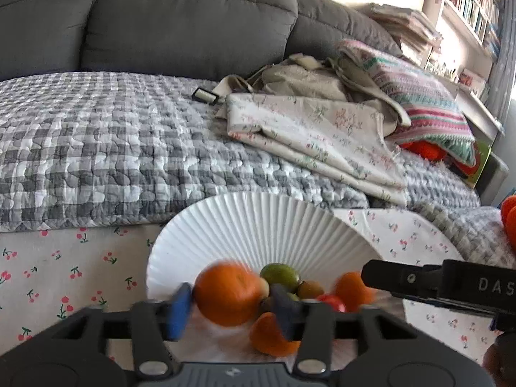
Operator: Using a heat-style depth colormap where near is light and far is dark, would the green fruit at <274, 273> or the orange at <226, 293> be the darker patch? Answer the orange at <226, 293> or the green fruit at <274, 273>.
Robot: The green fruit.
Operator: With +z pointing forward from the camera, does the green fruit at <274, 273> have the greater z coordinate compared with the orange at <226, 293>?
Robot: Yes.
